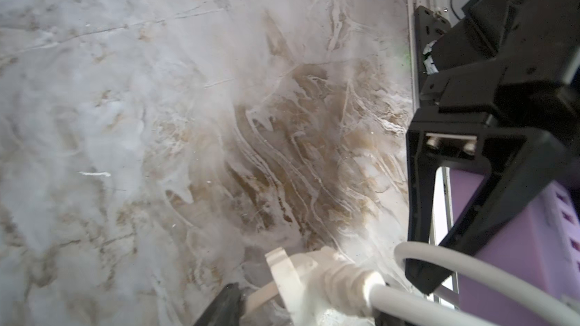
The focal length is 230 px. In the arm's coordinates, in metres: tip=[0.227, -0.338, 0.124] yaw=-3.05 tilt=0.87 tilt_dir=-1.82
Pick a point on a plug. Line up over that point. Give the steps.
Plug: pixel (303, 280)
Going straight down, the gripper lands at: (307, 294)
Offset right in the picture ≈ -0.003 m
Offset up in the picture ≈ 0.005 m
Picture right, in the arm's axes = (cos(yaw), sin(yaw)) = (cos(-3.05), sin(-3.05)) = (-0.996, -0.091)
Picture up, in the arm's axes = (-sin(yaw), cos(yaw)) = (0.091, -0.996)
Move = offset right × picture right + offset up × picture up = -0.003 × (-0.996, -0.091) + 0.005 × (0.091, -0.996) = (0.003, -0.005) m
New position = tip + move = (0.227, -0.338) + (0.003, -0.005) = (0.230, -0.343) m
Length of the move = √(0.003² + (-0.005)²) = 0.006 m
Lined up already (within 0.02 m)? 0.006 < 0.02, so yes
